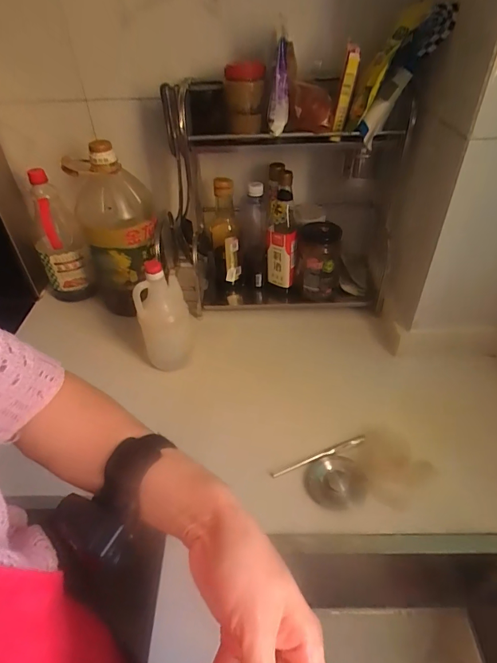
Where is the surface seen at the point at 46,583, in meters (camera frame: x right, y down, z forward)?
(-0.130, 0.162, 0.259)

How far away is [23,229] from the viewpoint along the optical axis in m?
0.85

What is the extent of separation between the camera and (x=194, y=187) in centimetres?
85.9

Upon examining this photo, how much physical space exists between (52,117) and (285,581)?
0.86 metres

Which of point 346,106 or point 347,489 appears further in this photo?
point 346,106

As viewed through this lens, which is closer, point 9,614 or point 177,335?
point 9,614

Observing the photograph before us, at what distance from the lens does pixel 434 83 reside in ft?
2.01

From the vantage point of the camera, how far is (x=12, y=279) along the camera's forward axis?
2.916 ft

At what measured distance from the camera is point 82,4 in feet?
2.27

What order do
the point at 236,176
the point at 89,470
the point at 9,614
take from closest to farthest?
the point at 9,614, the point at 89,470, the point at 236,176

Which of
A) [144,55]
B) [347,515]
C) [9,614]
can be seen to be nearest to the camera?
[9,614]

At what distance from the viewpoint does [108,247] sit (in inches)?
30.64

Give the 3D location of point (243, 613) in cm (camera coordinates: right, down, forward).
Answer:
(-0.3, 16.8, 23.9)

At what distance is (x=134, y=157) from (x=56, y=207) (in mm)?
190

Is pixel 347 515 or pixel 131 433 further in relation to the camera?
pixel 347 515

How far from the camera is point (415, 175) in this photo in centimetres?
75.7

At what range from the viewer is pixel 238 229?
0.86m

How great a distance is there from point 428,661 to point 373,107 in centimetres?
86.1

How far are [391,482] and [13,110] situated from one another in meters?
0.94

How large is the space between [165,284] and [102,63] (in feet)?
1.44

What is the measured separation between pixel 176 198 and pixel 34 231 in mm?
309

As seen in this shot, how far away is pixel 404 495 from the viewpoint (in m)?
0.56

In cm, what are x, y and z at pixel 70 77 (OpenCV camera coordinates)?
(-32.6, -46.6, 73.6)
